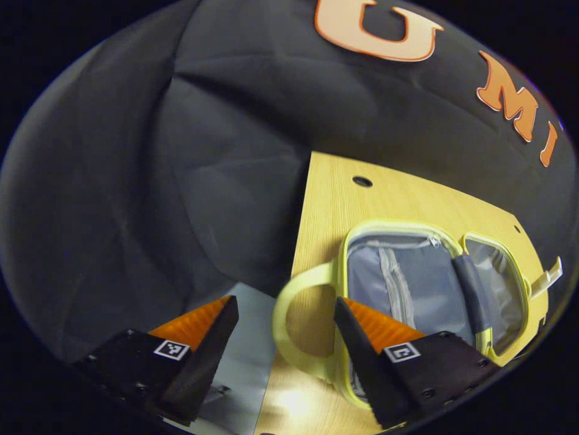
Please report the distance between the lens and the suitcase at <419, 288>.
The suitcase at <419, 288> sits about 227 millimetres away.
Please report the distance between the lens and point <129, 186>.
Point <129, 186> sits about 389 millimetres away.
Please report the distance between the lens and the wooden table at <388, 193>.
The wooden table at <388, 193> sits about 473 millimetres away.
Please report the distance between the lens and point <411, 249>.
Point <411, 249> sits about 280 millimetres away.
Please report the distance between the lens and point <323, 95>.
Point <323, 95> sits about 427 millimetres away.
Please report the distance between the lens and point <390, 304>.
Point <390, 304> sits about 211 millimetres away.
